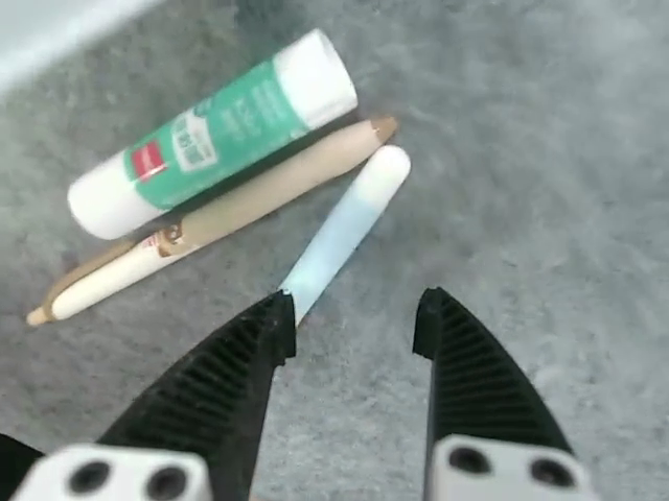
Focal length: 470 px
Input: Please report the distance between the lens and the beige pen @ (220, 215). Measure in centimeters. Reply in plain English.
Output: It's about 13.5 centimeters away.
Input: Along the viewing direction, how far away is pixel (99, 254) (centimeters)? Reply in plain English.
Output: The camera is 15.3 centimeters from pixel (99, 254).
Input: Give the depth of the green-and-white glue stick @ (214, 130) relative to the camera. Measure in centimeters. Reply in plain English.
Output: That's 11.2 centimeters.
